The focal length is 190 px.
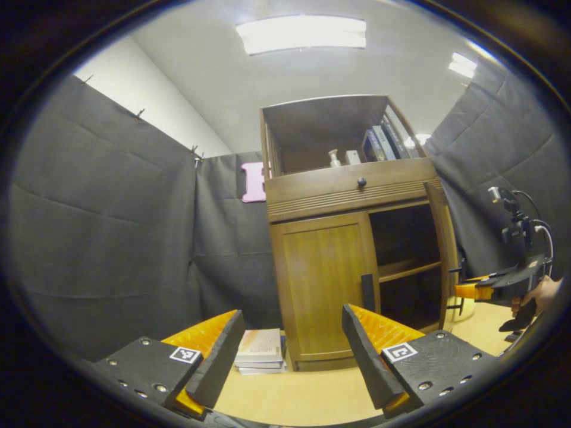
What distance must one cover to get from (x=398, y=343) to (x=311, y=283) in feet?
1.300

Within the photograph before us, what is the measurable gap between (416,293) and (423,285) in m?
0.082

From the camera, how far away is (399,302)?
0.691 metres

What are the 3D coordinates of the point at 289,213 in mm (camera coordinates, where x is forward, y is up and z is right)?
(485, 1, 11)

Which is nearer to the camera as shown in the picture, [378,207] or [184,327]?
[378,207]

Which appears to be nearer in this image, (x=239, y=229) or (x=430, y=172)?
(x=430, y=172)

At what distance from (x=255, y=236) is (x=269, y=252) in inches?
5.46

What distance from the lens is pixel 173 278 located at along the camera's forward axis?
88.9cm

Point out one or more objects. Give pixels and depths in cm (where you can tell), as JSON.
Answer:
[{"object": "shoe cabinet", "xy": [347, 183], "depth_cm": 49.5}, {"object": "books", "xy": [260, 351], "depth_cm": 45.0}, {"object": "counter", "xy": [297, 397]}]

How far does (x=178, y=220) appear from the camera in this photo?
1081 mm

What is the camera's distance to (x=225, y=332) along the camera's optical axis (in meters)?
0.101

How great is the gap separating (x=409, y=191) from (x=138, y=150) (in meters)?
1.334

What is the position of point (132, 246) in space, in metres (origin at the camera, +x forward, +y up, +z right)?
(0.707, -0.179, -0.757)

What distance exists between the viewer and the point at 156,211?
3.014ft

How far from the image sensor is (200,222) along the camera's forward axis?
1157 millimetres

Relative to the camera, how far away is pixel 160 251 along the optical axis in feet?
2.874

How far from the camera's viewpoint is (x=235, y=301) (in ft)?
3.350

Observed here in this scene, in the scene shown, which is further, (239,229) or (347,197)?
(239,229)
